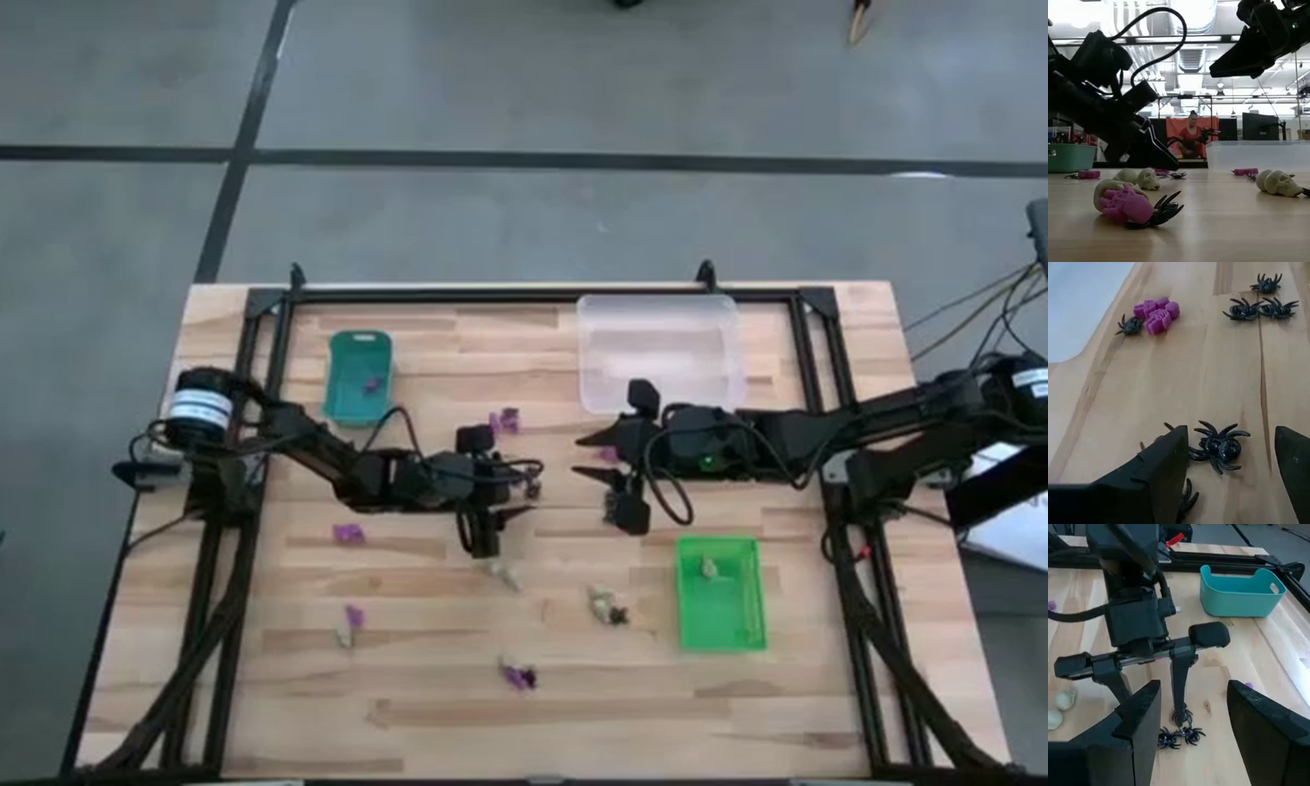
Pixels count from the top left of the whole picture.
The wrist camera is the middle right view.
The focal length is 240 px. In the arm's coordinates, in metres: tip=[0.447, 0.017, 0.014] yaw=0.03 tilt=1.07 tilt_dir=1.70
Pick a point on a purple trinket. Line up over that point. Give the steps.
Purple trinket: at (1158, 315)
Where the gripper would land: (1236, 452)
Offset right in the image ≈ -0.056 m
Offset up in the image ≈ 0.125 m
Image right, in the arm's axes = (cos(yaw), sin(yaw)) = (cos(0.03), sin(0.03)) = (1.000, 0.030)
Image up, in the arm's axes = (-sin(yaw), cos(yaw)) = (-0.030, 1.000)
Move = offset right × image right + offset up × image up = -0.056 × (1.000, 0.030) + 0.125 × (-0.030, 1.000) = (-0.060, 0.123) m
Target = tip + move = (0.447, 0.017) + (-0.060, 0.123) = (0.387, 0.140) m
Distance to move = √((-0.060)² + 0.123²) = 0.137 m
Lined up before the move (within 0.02 m)? 0.137 ≥ 0.02, so no
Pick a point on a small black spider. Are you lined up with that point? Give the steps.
Small black spider: at (1220, 447)
Where the gripper would land: (1236, 452)
Offset right in the image ≈ -0.009 m
Offset up in the image ≈ 0.003 m
Image right, in the arm's axes = (cos(yaw), sin(yaw)) = (cos(0.03), sin(0.03)) = (1.000, 0.030)
Image up, in the arm's axes = (-sin(yaw), cos(yaw)) = (-0.030, 1.000)
Move = offset right × image right + offset up × image up = -0.009 × (1.000, 0.030) + 0.003 × (-0.030, 1.000) = (-0.009, 0.003) m
Target = tip + move = (0.447, 0.017) + (-0.009, 0.003) = (0.438, 0.020) m
Distance to move = √((-0.009)² + 0.003²) = 0.009 m
Lined up (within 0.02 m)? 0.009 < 0.02, so yes
